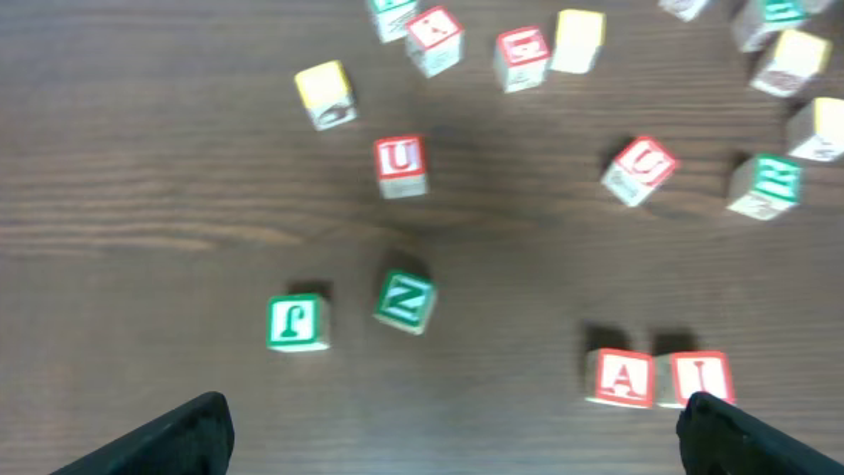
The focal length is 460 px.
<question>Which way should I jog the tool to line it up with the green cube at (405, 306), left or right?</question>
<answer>left</answer>
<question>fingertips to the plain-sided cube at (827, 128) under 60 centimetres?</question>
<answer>yes</answer>
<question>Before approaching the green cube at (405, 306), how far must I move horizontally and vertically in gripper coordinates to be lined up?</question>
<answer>left 2.7 centimetres; down 7.5 centimetres</answer>
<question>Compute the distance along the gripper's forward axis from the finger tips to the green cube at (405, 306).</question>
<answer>16.3 centimetres</answer>
